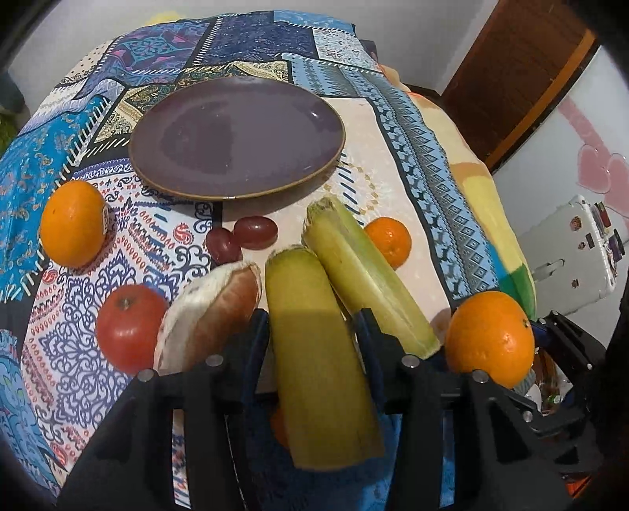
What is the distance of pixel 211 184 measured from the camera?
0.506ft

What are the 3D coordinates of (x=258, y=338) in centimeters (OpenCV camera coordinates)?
(-2.3, 3.5, 9.4)

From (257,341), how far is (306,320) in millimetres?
23

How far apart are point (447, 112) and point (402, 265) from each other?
7.094 feet

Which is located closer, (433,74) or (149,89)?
(149,89)

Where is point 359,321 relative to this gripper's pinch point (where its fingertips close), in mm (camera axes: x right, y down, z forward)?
(21, -4, -25)

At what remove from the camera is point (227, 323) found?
102 mm

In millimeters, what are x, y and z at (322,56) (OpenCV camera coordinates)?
(14, -344, 317)

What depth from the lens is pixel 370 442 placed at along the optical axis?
0.062 meters

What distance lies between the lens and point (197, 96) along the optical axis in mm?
193

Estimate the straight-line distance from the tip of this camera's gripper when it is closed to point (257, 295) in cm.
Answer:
3.4

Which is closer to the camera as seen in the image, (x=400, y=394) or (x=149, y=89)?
(x=400, y=394)

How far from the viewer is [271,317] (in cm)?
11.1

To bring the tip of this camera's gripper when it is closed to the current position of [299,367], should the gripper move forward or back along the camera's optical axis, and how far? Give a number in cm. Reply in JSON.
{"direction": "back", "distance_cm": 4.5}

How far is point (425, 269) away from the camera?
0.589 ft

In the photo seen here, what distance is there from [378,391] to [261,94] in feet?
0.897

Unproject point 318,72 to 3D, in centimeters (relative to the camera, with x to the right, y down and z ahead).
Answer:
(0.5, -27.0, 28.8)

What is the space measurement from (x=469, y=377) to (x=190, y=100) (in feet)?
0.986

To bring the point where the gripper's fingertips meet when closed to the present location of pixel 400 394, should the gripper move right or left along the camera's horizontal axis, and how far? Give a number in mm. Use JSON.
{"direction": "right", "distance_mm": 27}

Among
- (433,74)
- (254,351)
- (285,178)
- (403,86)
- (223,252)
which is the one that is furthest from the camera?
(433,74)

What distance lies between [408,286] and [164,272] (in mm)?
169

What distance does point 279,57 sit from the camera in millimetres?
279

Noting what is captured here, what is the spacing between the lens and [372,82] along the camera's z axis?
30.3cm

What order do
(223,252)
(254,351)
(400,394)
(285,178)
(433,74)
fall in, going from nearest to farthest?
(400,394) → (254,351) → (223,252) → (285,178) → (433,74)

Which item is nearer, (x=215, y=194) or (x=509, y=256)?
(x=215, y=194)

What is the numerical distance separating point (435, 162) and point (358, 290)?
21.1 centimetres

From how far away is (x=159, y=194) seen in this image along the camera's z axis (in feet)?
0.503
